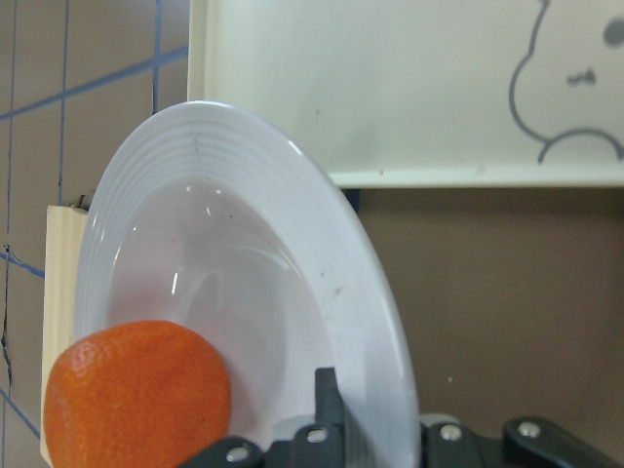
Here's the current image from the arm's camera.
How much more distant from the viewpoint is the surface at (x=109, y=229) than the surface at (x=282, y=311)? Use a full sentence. The extra depth of the surface at (x=109, y=229) over the surface at (x=282, y=311) is 0.050 meters.
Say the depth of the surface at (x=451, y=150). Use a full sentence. In camera coordinates, the surface at (x=451, y=150) has a depth of 0.224 meters.
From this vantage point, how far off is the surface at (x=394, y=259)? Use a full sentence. As far as I can tell, the surface at (x=394, y=259) is 0.250 meters from the camera.
